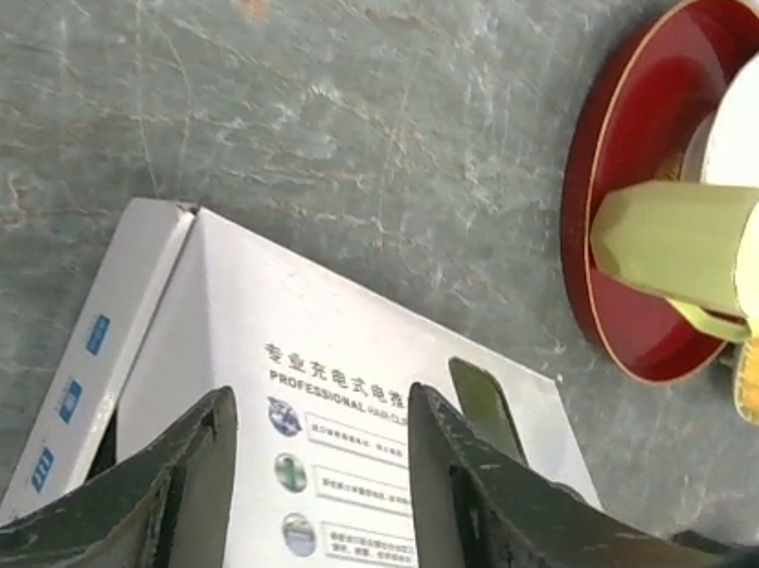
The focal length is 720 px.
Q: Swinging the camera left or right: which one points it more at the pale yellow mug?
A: Right
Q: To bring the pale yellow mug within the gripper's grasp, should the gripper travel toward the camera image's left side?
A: No
